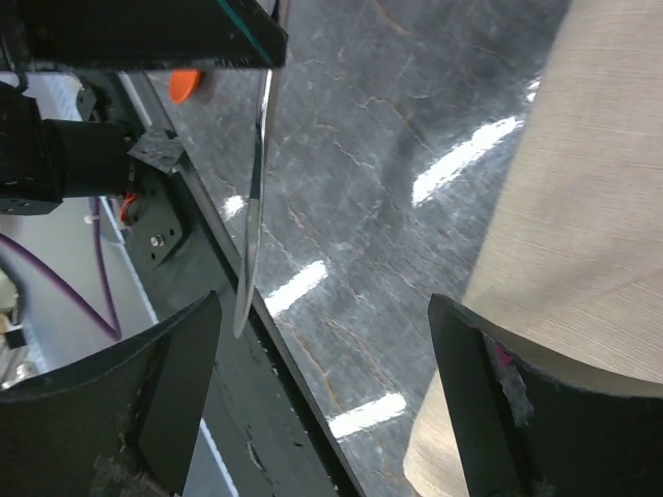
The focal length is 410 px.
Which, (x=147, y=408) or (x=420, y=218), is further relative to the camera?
(x=420, y=218)

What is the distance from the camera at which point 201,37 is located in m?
0.133

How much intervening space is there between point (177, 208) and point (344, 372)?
0.190 m

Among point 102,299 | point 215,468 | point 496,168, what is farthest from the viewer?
point 102,299

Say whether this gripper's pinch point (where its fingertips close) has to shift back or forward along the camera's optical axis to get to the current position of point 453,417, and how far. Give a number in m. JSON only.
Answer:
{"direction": "back", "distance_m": 0.026}

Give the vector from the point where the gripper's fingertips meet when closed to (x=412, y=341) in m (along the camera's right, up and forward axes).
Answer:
(0.049, -0.031, 0.078)

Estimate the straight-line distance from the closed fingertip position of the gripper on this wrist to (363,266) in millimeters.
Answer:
94

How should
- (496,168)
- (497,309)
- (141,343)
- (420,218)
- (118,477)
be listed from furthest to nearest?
(420,218)
(496,168)
(497,309)
(141,343)
(118,477)

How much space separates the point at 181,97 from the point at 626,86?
26.4 centimetres

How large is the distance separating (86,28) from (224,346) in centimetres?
25.7

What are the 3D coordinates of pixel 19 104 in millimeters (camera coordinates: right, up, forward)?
(-212, 100, 274)

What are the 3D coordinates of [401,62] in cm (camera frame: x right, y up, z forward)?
(3.7, 9.5, 20.6)

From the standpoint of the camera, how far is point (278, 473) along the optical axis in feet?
1.029

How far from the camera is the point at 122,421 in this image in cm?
7.9

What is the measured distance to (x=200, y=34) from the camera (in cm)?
13.2

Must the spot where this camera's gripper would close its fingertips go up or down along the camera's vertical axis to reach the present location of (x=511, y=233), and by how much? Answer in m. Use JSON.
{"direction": "up", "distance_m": 0.027}

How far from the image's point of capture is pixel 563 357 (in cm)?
8.9

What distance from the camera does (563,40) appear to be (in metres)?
0.145

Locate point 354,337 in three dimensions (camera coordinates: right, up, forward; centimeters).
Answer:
(1.6, -5.4, 25.2)

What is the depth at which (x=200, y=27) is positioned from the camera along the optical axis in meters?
0.131

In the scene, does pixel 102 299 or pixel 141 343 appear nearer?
pixel 141 343

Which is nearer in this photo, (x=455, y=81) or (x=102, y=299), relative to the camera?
(x=455, y=81)

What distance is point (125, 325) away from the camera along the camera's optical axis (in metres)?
0.425

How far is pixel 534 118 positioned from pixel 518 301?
7.2cm

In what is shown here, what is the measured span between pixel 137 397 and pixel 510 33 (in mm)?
195

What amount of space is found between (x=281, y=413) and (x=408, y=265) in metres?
0.161

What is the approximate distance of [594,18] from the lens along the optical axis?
5.28 inches
